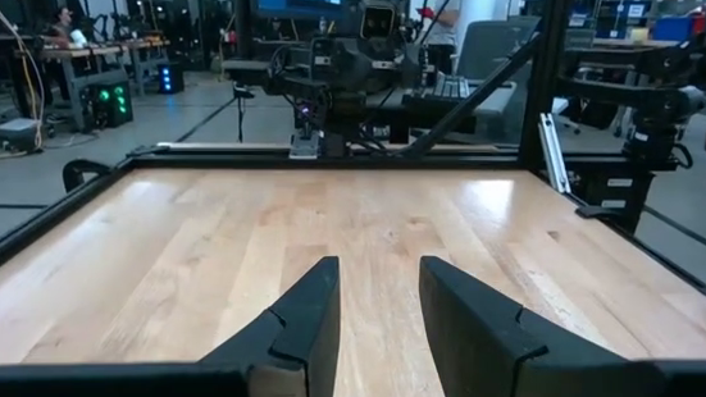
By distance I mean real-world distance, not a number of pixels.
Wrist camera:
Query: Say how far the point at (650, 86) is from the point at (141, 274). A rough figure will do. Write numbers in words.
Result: Eight hundred seventy millimetres.
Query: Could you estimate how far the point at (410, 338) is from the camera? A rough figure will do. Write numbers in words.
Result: Three hundred forty-four millimetres.
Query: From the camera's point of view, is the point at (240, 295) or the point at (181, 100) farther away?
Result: The point at (181, 100).
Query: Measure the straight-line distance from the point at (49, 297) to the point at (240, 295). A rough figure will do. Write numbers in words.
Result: One hundred seventy-eight millimetres.
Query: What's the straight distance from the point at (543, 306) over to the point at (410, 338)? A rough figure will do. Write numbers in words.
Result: One hundred thirty-seven millimetres.
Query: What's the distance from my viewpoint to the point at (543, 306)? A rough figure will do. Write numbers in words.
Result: Three hundred eighty-eight millimetres.
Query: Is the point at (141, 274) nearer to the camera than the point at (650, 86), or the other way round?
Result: The point at (141, 274).
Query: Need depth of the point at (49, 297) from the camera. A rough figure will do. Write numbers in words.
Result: Three hundred seventy-six millimetres.
